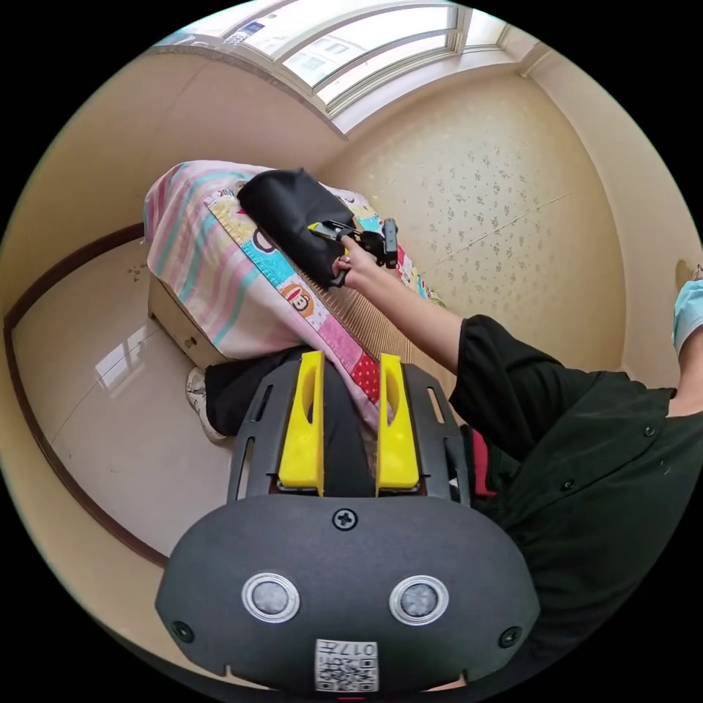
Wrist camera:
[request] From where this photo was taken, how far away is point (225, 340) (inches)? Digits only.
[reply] 18.1
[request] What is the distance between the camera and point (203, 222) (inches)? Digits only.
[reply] 11.7
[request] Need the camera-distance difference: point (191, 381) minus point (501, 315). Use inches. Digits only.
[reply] -49.1
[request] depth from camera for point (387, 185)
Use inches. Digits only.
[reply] 57.2
